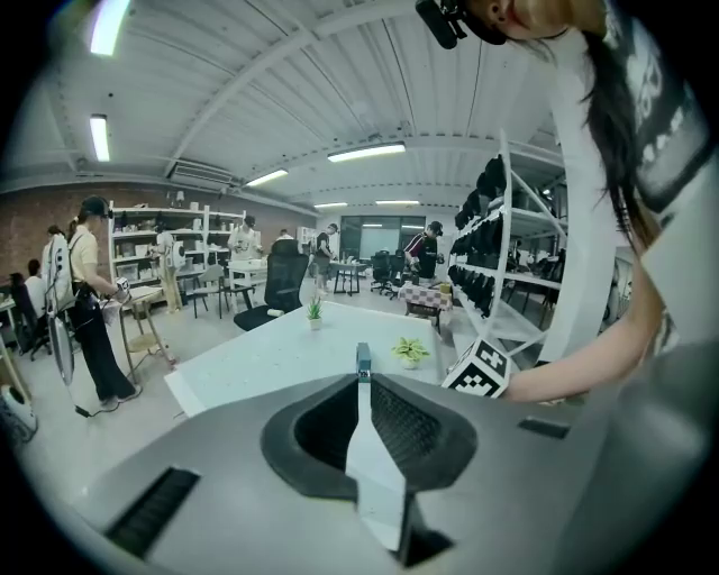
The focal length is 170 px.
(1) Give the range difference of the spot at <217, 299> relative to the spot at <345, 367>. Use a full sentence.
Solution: Compared with the spot at <345, 367>, the spot at <217, 299> is farther from the lens by 243 cm.
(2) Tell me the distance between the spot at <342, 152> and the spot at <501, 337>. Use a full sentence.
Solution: Measured in 3D, the distance from the spot at <342, 152> to the spot at <501, 337> is 296 cm.
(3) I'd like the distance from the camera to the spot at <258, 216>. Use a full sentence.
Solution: The spot at <258, 216> has a depth from the camera of 434 cm.
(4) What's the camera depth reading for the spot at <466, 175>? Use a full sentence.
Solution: Looking through the camera, the spot at <466, 175> is about 287 cm away.
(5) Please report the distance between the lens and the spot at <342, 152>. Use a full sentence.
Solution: The photo places the spot at <342, 152> at a depth of 213 cm.
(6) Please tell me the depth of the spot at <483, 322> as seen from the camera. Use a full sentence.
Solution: Judging by eye, the spot at <483, 322> is 122 cm from the camera.
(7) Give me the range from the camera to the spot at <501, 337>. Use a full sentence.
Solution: Relative to the camera, the spot at <501, 337> sits at a depth of 98 cm.
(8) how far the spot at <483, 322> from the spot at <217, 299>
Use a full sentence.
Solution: The real-world distance between the spot at <483, 322> and the spot at <217, 299> is approximately 429 cm.
